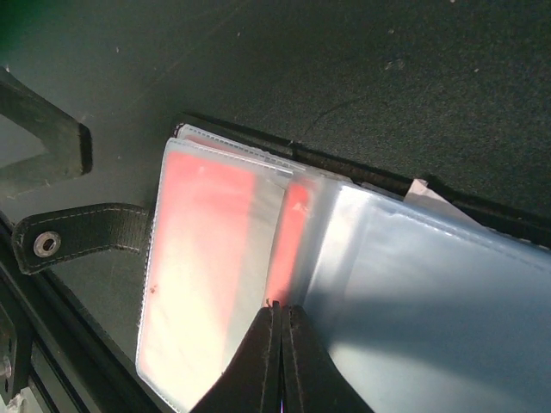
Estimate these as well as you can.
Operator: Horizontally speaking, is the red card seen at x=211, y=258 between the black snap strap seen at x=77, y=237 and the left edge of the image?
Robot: no
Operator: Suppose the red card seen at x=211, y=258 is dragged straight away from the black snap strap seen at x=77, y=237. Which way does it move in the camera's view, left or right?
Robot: right
